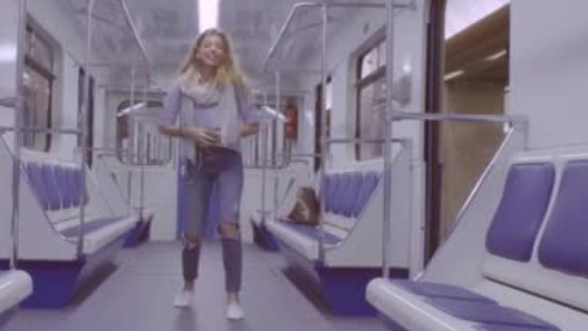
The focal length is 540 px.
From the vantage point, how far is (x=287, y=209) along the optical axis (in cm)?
662

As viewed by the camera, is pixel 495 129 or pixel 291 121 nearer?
pixel 495 129

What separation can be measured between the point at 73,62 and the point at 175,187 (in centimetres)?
212

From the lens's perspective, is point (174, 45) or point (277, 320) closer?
point (277, 320)

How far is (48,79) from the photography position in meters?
6.22

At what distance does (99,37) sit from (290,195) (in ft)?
12.4

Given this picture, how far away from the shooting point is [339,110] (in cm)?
683

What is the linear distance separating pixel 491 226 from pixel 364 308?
4.06 ft

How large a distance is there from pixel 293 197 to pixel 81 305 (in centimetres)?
370

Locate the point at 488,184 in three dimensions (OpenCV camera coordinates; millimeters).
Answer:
(795, 81, 2359)

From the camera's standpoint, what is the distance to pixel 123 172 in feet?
25.0

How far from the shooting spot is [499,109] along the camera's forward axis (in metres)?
8.12

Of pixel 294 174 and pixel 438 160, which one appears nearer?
pixel 438 160

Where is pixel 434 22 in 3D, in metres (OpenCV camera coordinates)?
(1.01, -1.05, 4.16)

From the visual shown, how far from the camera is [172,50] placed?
8.85 m

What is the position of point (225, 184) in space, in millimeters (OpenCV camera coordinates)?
(-375, 104, 2906)

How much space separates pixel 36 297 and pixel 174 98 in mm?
1449

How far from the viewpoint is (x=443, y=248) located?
7.59ft

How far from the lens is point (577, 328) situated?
1.69m

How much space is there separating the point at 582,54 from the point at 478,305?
4.04 ft

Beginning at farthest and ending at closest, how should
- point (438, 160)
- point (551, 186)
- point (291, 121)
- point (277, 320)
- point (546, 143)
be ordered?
point (291, 121) → point (438, 160) → point (277, 320) → point (546, 143) → point (551, 186)

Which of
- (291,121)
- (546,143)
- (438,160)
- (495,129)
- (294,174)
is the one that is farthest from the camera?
(291,121)

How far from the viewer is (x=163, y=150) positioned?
11.4m
